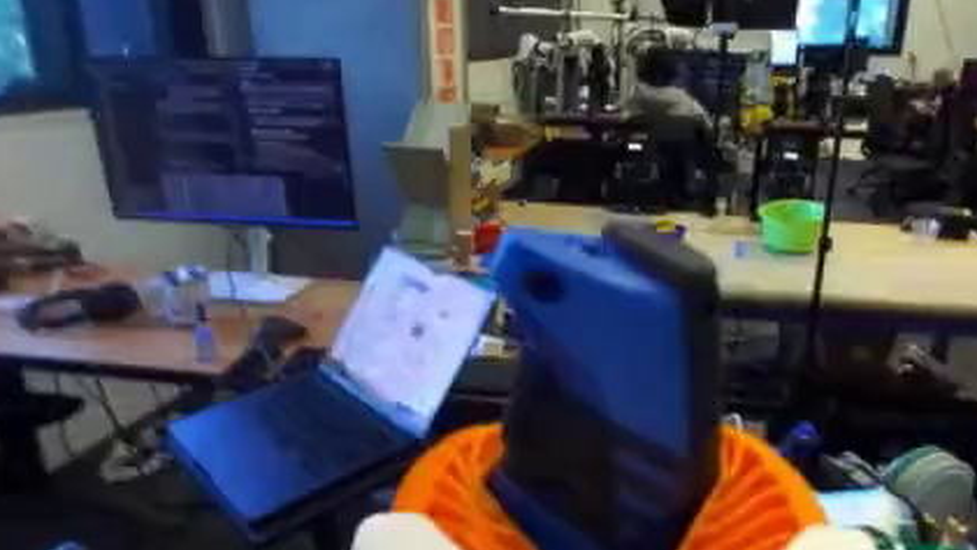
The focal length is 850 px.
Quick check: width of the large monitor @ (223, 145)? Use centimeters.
about 35.4 centimeters
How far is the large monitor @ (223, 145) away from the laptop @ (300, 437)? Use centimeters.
about 104.4 centimeters
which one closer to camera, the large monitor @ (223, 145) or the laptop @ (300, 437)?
the laptop
